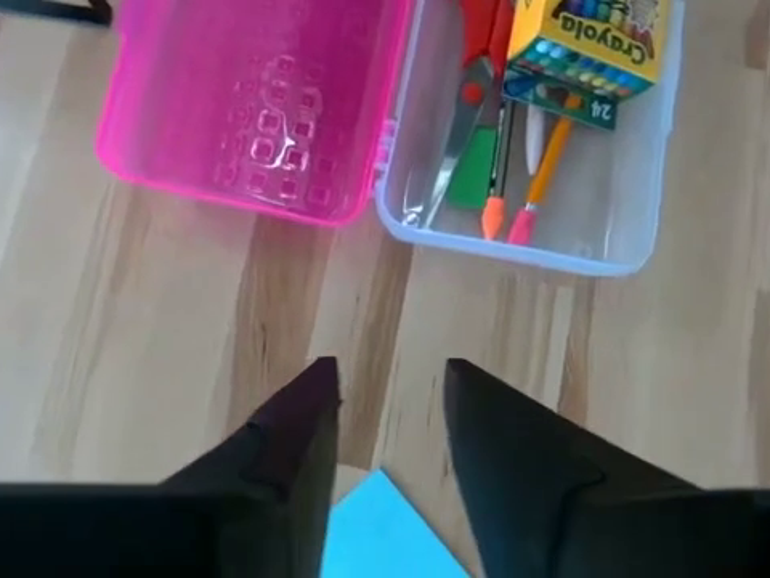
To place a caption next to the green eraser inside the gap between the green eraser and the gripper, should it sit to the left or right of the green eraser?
left
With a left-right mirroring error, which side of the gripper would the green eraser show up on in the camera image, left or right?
left
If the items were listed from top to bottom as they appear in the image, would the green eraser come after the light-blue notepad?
no
